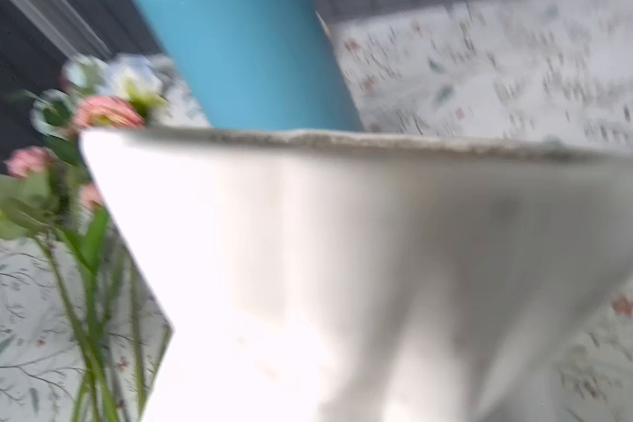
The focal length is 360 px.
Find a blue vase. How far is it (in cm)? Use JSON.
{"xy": [231, 16], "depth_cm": 15.2}
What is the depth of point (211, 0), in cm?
14.6
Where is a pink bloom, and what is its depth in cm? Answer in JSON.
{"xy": [102, 110], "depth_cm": 45.2}
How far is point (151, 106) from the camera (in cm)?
51.9
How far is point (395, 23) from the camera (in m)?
0.446
